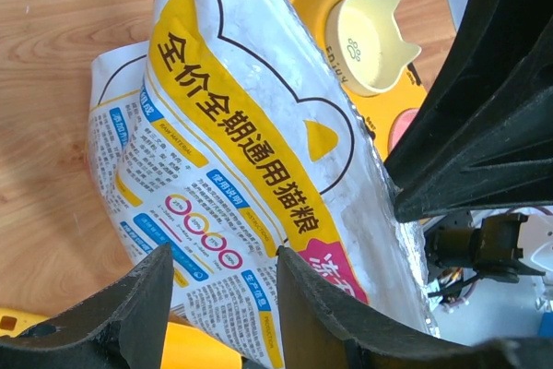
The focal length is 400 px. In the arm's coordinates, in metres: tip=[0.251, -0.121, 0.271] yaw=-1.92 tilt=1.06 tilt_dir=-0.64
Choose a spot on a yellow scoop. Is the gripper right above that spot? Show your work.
Yellow scoop: pixel (200, 363)
Where the gripper would land: (96, 246)
Offset right in the image ≈ 0.096 m
Offset up in the image ≈ -0.112 m
Image right, in the arm's axes = (cos(yaw), sin(yaw)) = (cos(-1.92), sin(-1.92)) = (-0.342, -0.940)
Image up, in the arm's axes = (-sin(yaw), cos(yaw)) = (0.940, -0.342)
Move = offset right × image right + offset up × image up = 0.096 × (-0.342, -0.940) + (-0.112) × (0.940, -0.342) = (-0.138, -0.052) m
Goal = tip + move = (0.251, -0.121) + (-0.138, -0.052) = (0.113, -0.173) m
Length of the move = √((-0.138)² + (-0.052)²) = 0.147 m
Lined up (within 0.02 m)? 0.147 ≥ 0.02, so no
